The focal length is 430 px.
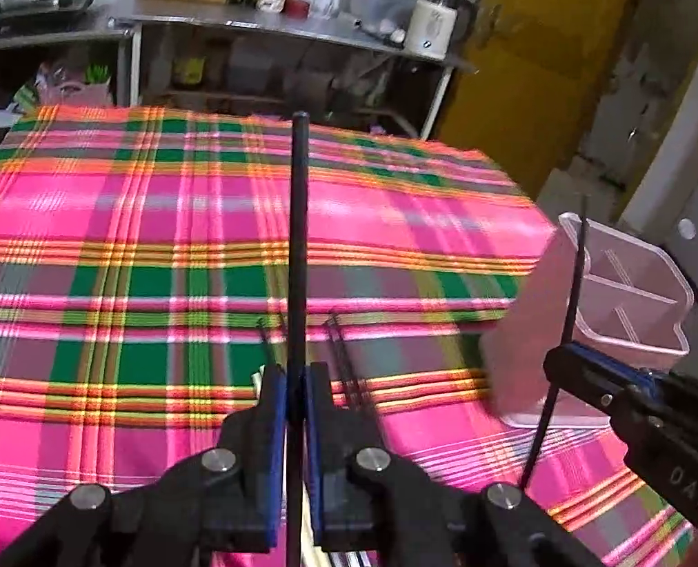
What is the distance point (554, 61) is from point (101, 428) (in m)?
1.928

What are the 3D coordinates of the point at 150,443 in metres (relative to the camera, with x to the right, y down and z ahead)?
(-0.115, 0.098, 0.221)

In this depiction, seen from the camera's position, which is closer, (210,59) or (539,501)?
(539,501)

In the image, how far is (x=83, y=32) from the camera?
788 millimetres

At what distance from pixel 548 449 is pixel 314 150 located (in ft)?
1.438

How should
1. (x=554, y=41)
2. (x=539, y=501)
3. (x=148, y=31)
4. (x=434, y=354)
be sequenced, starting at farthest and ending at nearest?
(x=554, y=41) → (x=148, y=31) → (x=434, y=354) → (x=539, y=501)

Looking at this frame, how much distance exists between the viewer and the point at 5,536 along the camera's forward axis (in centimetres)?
14.3

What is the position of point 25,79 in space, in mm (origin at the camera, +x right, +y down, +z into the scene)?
(-942, -610, 882)

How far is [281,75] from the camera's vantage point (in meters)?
1.416

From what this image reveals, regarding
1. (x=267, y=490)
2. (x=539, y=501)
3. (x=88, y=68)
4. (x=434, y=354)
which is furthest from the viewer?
(x=88, y=68)

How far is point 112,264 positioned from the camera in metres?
0.304

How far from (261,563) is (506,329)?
0.836 feet

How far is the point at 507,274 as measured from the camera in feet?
1.499

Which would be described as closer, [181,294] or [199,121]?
[181,294]

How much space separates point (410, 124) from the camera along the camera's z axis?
1545 millimetres

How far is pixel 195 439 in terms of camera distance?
0.769 feet

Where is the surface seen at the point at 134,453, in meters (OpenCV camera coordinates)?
(-0.123, 0.102, 0.213)

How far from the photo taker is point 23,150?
37.5cm

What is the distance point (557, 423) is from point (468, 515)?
30.4 cm

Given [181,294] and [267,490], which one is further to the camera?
[181,294]

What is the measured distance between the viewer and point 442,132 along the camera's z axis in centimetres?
156.3

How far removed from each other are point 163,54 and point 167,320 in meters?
1.290

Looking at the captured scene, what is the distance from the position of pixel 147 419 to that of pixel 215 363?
0.205 feet
